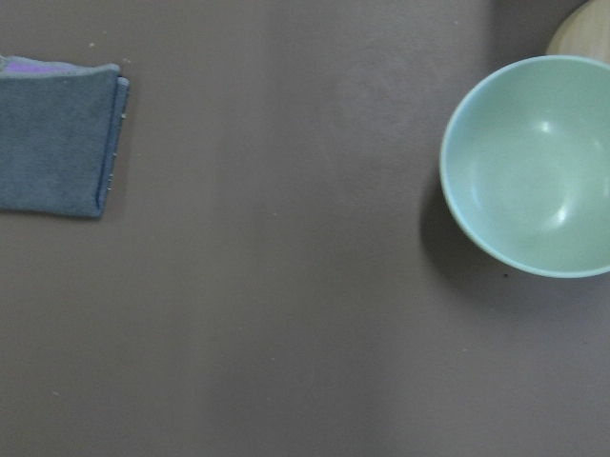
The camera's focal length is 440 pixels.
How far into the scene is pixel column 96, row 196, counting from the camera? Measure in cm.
35 centimetres
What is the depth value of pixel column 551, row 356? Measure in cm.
30 centimetres
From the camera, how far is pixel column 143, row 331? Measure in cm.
33 centimetres
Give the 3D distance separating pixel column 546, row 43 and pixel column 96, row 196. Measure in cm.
37 centimetres
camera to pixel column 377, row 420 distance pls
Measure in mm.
304 millimetres
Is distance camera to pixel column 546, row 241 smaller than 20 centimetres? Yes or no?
no
